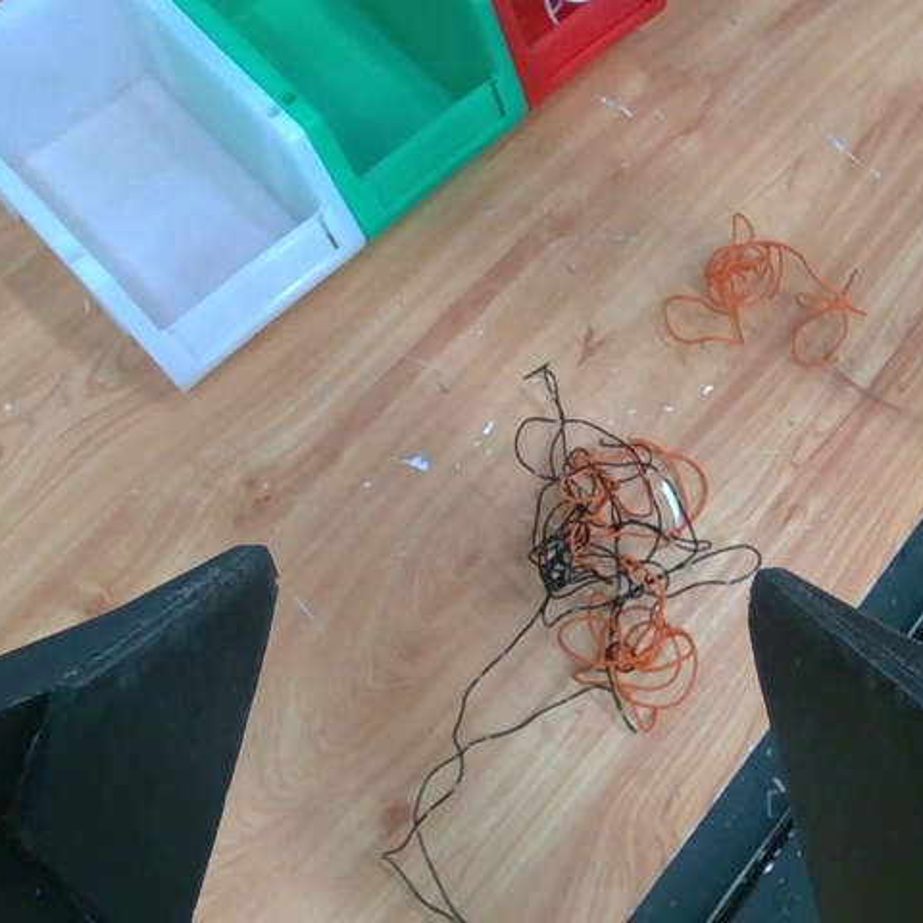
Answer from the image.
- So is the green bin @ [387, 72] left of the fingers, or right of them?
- Left.
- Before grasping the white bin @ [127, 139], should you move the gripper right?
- No.
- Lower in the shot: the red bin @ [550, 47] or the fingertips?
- The fingertips.
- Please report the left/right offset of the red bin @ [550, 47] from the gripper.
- Right 0.6 inches.
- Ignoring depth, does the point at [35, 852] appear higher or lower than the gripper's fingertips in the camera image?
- Lower.
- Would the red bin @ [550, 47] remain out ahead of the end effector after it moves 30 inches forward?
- No.
